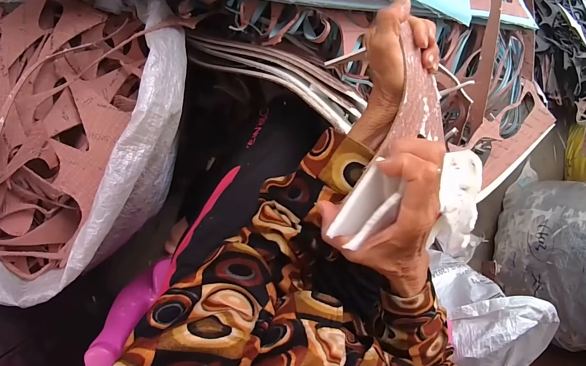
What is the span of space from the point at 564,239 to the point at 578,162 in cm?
62.5

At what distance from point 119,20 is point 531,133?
88.6 centimetres

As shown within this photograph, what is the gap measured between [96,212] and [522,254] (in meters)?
0.987

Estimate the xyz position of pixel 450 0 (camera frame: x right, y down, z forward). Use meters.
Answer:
(0.259, -0.301, 0.431)

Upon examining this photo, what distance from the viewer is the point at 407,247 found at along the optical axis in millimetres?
230

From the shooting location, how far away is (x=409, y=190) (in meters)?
0.205

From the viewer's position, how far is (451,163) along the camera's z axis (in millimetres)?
326

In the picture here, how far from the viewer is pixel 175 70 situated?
1.189 feet

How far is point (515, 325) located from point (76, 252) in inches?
21.73

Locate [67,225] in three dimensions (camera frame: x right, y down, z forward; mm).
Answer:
(-296, 63, 347)

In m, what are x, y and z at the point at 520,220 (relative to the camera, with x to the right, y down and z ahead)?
(0.686, 0.131, 0.809)

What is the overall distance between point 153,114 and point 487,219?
105.6 cm

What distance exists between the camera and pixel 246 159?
47.4 centimetres

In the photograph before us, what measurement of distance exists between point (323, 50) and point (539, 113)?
58.8 cm

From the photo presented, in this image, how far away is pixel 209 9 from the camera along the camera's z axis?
1.520 ft

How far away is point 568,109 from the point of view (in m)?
0.997

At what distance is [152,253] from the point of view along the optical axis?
2.797ft

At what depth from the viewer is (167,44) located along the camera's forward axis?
354mm
